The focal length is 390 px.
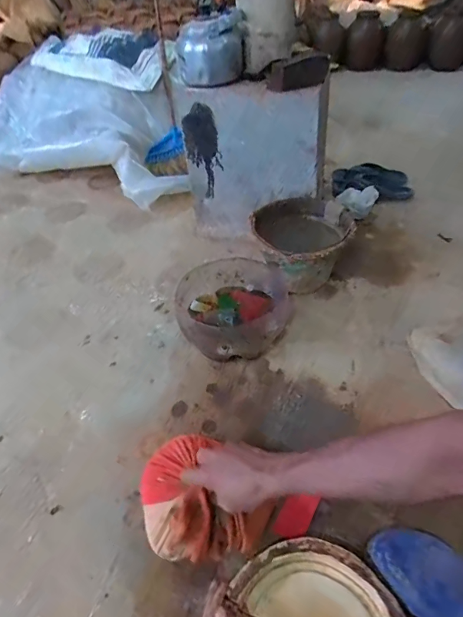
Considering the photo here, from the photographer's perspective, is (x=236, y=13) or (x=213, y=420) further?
(x=236, y=13)

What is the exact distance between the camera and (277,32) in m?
0.994

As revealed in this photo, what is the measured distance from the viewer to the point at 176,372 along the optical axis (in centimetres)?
82.3

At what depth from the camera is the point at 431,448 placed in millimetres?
374

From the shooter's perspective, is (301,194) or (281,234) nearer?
(301,194)

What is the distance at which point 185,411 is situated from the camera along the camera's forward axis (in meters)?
0.768

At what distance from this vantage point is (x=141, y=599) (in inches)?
21.64

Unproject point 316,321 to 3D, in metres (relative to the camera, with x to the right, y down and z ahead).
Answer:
(0.202, 0.030, 0.925)

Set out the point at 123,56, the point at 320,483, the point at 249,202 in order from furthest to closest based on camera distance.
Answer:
1. the point at 123,56
2. the point at 249,202
3. the point at 320,483

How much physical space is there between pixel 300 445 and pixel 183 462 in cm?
23.7

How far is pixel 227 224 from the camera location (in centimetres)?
117.7

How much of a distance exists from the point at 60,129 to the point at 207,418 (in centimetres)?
131.5

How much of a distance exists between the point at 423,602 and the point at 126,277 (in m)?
0.922

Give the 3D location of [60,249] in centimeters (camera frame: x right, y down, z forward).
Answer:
(-53.6, -18.5, 121.1)

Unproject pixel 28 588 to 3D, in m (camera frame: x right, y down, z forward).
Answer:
(-0.294, 0.405, 0.560)

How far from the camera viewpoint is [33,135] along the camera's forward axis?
4.907ft

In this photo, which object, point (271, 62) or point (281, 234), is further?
point (281, 234)

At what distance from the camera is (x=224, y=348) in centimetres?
78.3

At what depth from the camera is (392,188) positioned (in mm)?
1334

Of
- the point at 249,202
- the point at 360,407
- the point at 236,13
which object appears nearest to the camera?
the point at 360,407

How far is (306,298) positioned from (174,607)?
0.670 metres

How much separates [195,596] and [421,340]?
635 mm

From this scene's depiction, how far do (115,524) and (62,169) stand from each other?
4.284 feet
